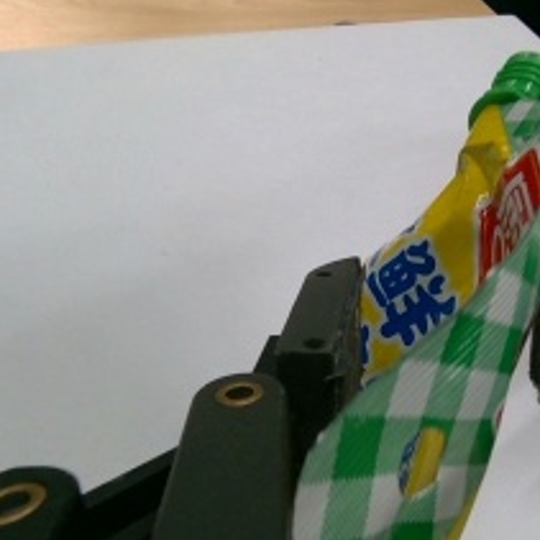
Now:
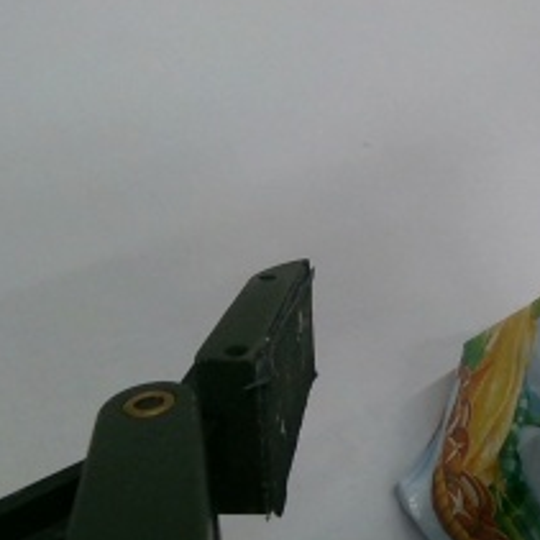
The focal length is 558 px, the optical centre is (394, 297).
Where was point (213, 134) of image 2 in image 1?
[15, 256]
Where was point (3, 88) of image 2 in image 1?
out of view
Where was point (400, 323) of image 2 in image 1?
[178, 407]
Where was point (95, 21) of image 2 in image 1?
out of view
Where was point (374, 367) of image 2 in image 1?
[147, 447]
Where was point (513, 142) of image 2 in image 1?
[311, 239]
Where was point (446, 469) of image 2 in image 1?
hidden
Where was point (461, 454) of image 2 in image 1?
hidden
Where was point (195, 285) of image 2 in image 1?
out of view
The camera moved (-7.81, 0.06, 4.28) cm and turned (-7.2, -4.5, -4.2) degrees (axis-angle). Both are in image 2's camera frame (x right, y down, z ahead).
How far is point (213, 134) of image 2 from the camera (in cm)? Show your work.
Match in image 1: (15, 256)
Lens distortion: small
Without the rotation = (15, 256) rotated by (7.2, 4.5, 4.2) degrees = (76, 163)
Shift in x = 76 - 213 = -137 px
Pixels from centre = 76 - 394 = -318 px
Depth = (focal length * move right - pixels from centre * move ahead) / shift = (558 * (-7.81) - (-318) * 4.28) / (-137) = (-4357.98 - (-1361.04)) / (-137) = -2996.94 / (-137) = 21.9 cm
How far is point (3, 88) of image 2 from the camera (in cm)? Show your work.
Match in image 1: out of view, so can't triangulate
Depth by eye: about 18.7 cm
